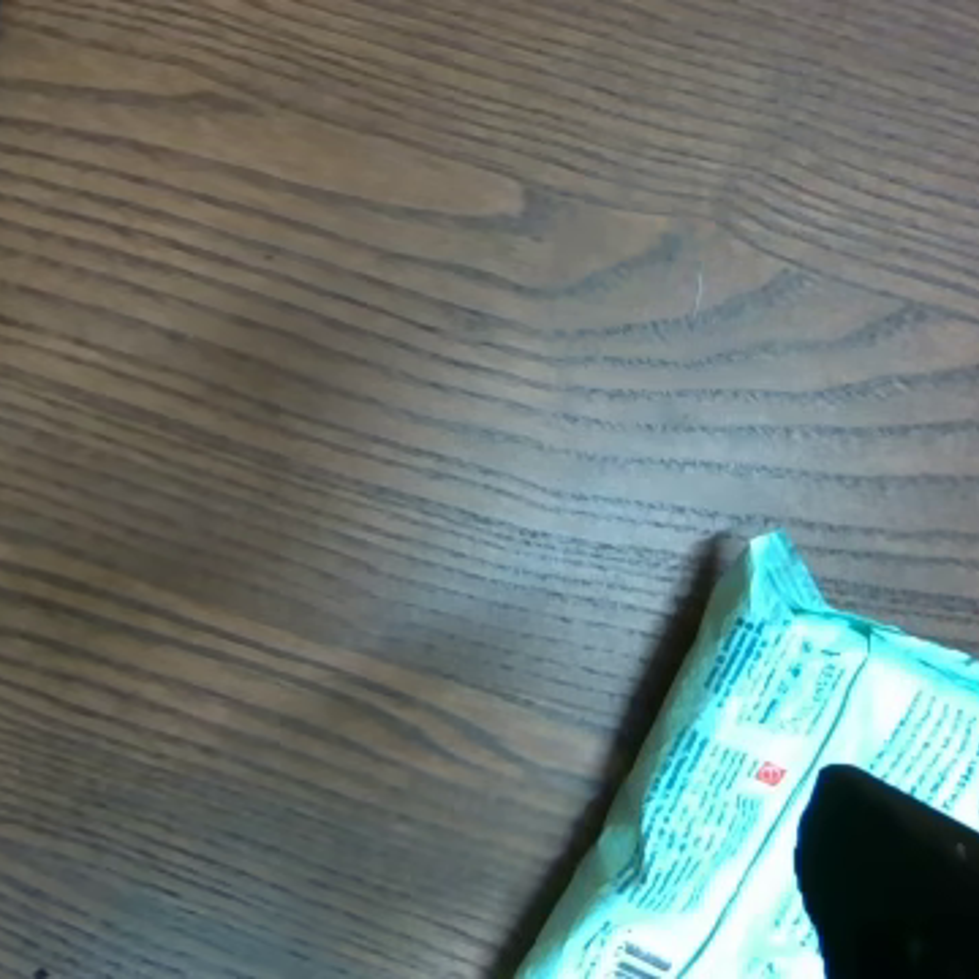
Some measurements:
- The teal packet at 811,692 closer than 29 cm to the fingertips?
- yep
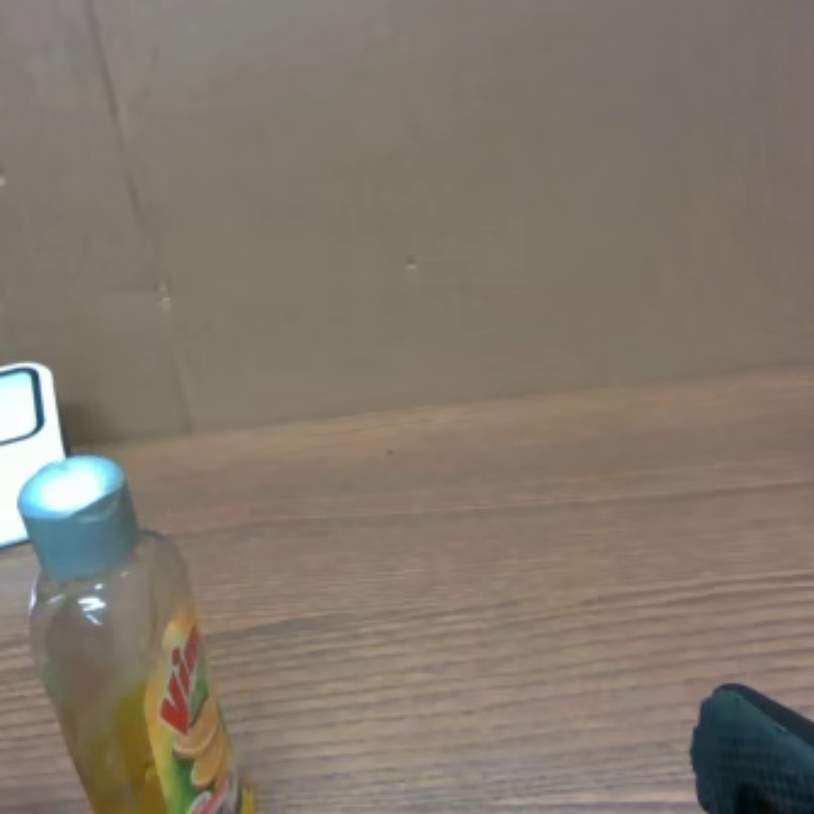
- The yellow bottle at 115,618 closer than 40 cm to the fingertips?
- yep
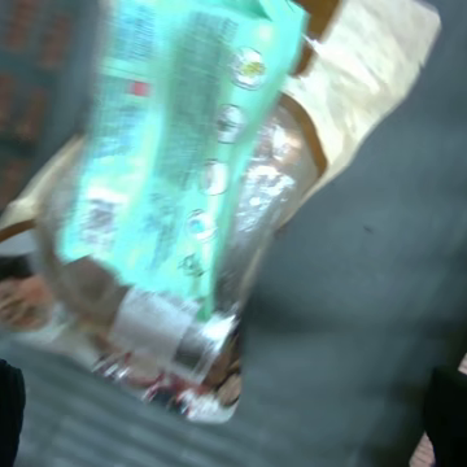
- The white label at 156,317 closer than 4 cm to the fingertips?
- nope
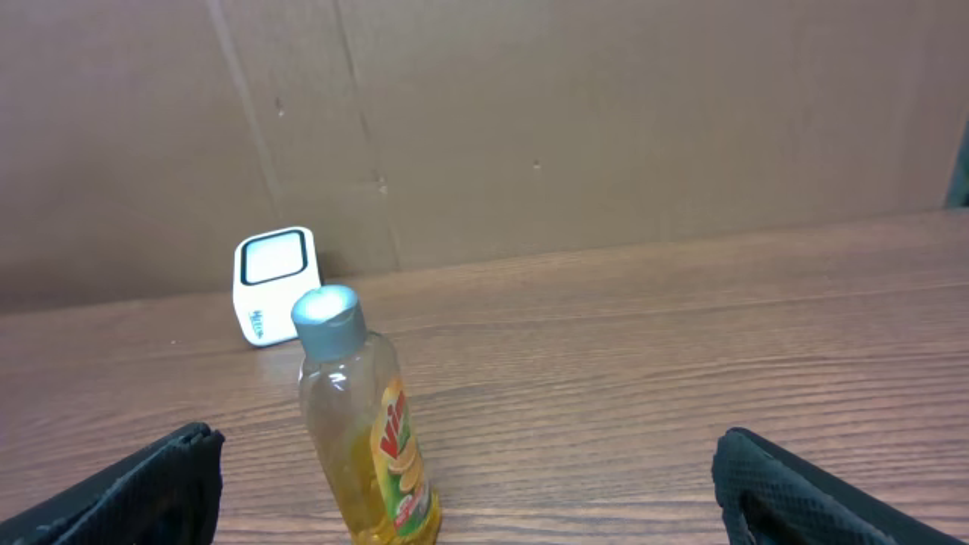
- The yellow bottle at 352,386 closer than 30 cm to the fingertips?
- yep
